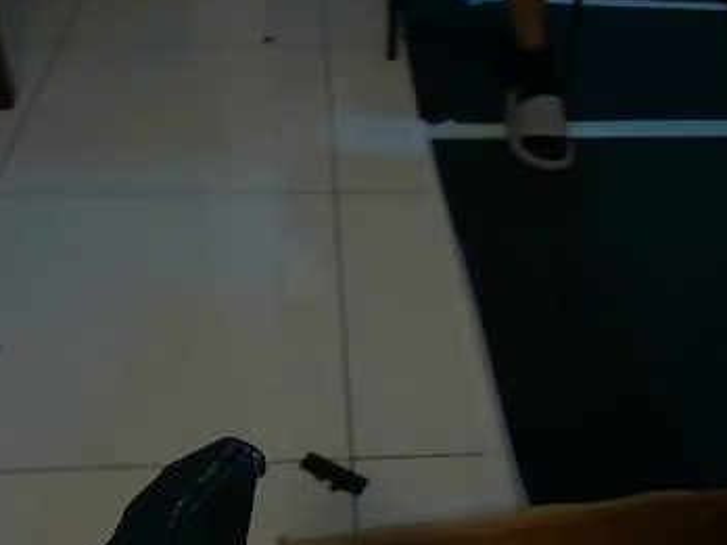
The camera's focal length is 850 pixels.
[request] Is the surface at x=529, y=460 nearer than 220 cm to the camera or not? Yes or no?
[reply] Yes.
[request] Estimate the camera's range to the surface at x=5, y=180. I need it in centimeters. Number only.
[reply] 135.0
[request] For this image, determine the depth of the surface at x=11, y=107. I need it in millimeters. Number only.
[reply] 1506
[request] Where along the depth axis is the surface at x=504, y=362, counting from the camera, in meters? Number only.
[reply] 1.099
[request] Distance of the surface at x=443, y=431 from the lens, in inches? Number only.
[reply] 39.9
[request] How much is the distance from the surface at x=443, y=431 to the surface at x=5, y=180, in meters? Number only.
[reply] 0.794
